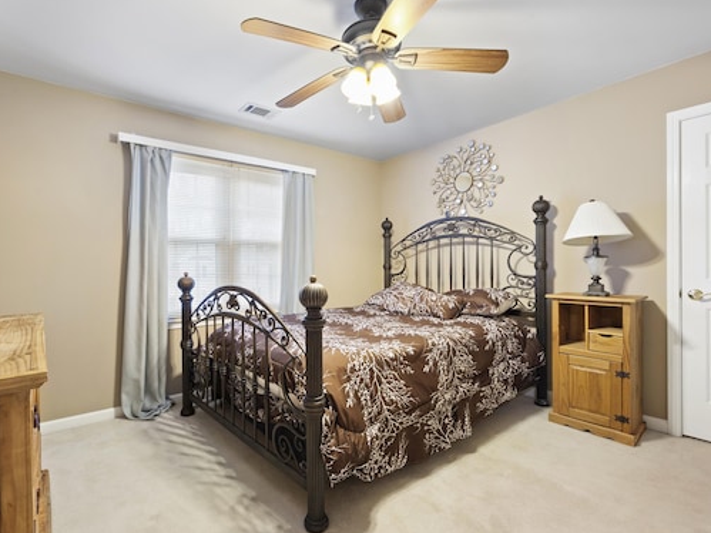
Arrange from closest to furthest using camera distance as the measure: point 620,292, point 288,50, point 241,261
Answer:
1. point 288,50
2. point 620,292
3. point 241,261

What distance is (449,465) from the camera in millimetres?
2177

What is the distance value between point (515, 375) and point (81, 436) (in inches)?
120

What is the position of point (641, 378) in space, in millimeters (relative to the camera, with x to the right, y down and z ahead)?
(1995, 786, 2752)

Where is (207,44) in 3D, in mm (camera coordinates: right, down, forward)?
(-880, -1306, 2146)

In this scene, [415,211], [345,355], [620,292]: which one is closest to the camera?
[345,355]

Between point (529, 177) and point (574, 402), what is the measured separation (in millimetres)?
1844

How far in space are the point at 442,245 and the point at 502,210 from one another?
70cm

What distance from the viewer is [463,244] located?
12.5 ft

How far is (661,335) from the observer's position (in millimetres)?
2720

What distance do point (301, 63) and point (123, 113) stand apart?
151 cm

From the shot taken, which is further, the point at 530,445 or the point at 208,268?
the point at 208,268

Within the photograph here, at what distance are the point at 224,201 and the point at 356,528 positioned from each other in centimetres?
271

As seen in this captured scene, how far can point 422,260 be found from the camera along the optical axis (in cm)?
421

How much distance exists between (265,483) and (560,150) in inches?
128

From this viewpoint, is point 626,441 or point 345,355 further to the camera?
point 626,441

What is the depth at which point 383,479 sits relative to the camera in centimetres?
202

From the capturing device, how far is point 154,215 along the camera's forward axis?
9.24ft

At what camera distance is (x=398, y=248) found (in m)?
4.43

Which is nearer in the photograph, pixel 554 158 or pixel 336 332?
pixel 336 332

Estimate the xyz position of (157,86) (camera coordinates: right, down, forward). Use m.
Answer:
(-1.43, -1.29, 2.58)

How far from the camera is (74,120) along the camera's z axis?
8.35 ft

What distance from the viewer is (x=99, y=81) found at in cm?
248
